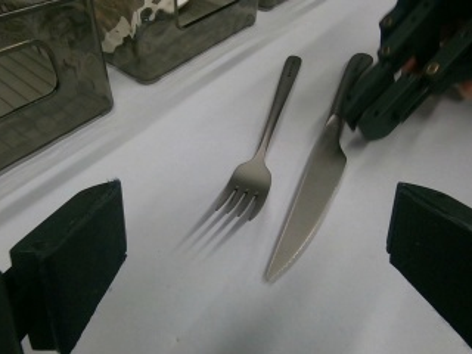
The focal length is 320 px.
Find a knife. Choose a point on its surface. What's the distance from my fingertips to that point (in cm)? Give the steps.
Where the fingertips would meet: pixel (256, 198), depth ≈ 11.4 cm
Knife: pixel (323, 173), depth ≈ 19.7 cm
Forward = object depth - fingertip depth = 19.7 - 11.4 = 8.3 cm
Right of the fingertips ≈ 4.9 cm
Down from the fingertips ≈ -1.0 cm
Total distance = √(forward² + right² + down²) = √(8.3² + 4.9² + (-1.0)²) = 9.7 cm
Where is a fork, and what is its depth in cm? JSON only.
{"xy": [247, 188], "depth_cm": 18.7}
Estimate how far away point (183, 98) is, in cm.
23.7
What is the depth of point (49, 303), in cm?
6.4
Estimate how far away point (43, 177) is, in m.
0.182
